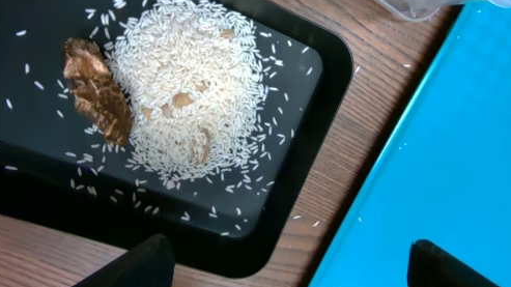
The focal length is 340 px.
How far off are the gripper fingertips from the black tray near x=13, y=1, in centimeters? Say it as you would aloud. Twenty-five centimetres.
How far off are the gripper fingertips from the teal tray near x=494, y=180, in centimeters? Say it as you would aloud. Twenty-eight centimetres.
